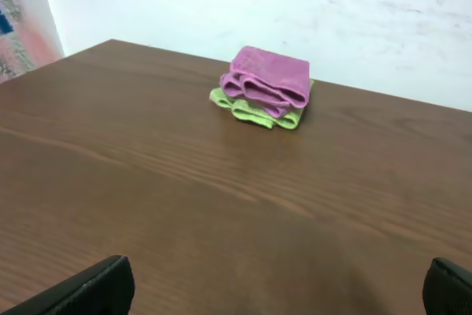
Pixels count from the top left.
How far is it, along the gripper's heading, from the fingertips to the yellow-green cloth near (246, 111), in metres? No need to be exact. 0.36 metres
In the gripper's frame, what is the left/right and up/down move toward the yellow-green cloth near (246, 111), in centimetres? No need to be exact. 4 centimetres to the left and 6 centimetres down
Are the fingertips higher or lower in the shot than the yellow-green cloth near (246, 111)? lower
